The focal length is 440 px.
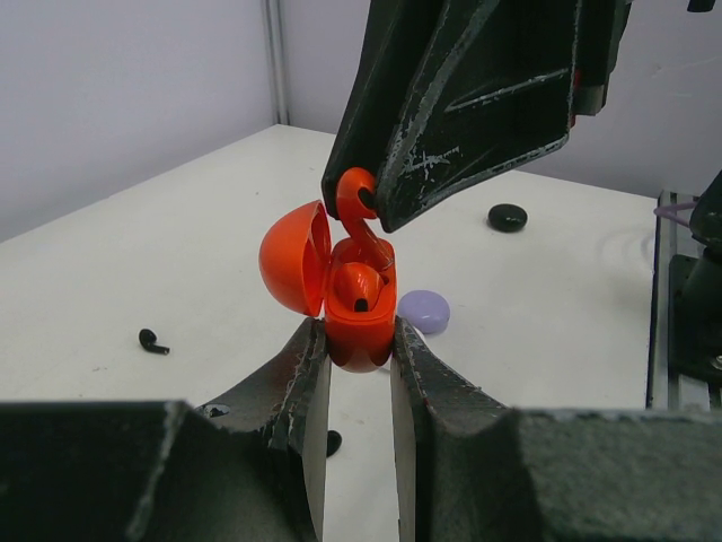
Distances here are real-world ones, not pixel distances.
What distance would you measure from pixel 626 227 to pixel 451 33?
56.5 cm

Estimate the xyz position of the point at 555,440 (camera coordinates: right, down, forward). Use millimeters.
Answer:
(14, 12, 32)

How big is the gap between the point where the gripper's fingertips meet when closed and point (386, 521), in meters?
0.18

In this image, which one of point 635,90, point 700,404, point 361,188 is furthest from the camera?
point 635,90

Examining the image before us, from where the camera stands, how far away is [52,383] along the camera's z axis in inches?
14.24

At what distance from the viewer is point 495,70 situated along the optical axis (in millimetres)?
133

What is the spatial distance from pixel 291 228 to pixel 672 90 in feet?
2.32

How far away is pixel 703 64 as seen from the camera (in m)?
0.58

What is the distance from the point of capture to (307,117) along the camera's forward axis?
931 millimetres

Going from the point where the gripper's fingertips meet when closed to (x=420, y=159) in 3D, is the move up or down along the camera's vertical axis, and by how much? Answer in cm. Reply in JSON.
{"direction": "up", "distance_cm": 5.0}

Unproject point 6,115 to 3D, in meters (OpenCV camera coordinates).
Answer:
(-0.424, -0.190, 0.522)

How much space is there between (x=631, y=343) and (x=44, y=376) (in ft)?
1.70

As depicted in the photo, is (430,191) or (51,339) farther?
(51,339)

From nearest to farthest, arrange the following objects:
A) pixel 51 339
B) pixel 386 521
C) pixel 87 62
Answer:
pixel 386 521, pixel 51 339, pixel 87 62

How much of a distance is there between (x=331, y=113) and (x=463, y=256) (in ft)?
1.71

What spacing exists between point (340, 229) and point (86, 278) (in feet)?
0.96

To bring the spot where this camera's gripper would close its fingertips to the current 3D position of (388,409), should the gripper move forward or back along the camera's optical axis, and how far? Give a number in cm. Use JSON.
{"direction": "forward", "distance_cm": 19.4}

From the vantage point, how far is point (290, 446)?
0.209 feet

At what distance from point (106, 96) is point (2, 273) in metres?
0.29

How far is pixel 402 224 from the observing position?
12.4cm

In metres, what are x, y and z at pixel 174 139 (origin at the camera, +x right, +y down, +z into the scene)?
(-0.313, -0.227, 0.735)

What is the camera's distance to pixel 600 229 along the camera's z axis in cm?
57.1

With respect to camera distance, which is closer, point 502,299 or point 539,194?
point 502,299

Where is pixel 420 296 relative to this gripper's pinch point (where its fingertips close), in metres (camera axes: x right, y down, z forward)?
(0.056, 0.002, 0.276)

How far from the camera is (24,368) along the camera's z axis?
374mm

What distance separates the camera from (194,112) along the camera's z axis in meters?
0.76

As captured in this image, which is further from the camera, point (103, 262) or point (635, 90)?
point (635, 90)
